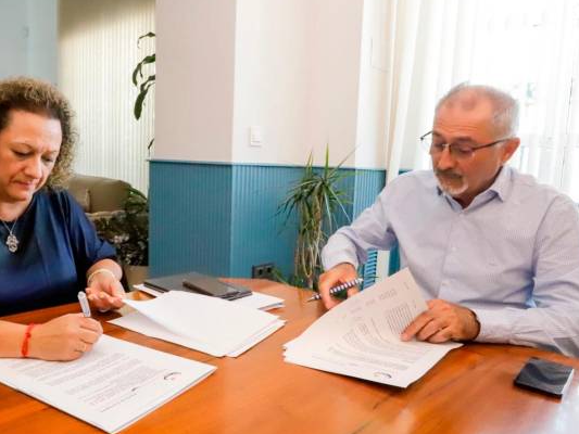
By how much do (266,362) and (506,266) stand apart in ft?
2.60

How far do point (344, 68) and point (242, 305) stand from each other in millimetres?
2124

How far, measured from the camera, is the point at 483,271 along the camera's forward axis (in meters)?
1.37

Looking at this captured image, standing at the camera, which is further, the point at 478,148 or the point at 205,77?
the point at 205,77

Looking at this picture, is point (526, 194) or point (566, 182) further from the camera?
point (566, 182)

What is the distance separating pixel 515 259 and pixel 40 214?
1.23 meters

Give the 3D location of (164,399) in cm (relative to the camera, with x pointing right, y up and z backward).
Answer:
(-17, -25, -67)

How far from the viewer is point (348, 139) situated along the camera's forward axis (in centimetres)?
293

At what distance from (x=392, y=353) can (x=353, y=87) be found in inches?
87.3

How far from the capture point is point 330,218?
291cm

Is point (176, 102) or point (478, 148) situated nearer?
point (478, 148)

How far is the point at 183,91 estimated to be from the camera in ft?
9.33

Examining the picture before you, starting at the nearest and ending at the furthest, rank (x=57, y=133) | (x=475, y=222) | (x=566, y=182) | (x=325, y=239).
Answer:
(x=57, y=133) → (x=475, y=222) → (x=566, y=182) → (x=325, y=239)

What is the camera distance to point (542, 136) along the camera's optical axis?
2507mm

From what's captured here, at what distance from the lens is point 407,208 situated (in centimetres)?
159

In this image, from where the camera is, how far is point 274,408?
2.26 feet

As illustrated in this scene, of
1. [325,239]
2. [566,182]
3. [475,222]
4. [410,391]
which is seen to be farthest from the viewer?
[325,239]

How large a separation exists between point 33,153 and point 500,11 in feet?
7.88

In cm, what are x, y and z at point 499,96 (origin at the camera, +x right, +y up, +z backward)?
(55, 32, -138)

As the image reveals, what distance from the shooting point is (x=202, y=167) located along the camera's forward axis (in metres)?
2.78

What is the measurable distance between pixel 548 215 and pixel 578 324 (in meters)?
0.30

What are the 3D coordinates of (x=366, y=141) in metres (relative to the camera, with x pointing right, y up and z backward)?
(0.44, 0.44, -2.99)

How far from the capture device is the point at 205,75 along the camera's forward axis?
2720 millimetres
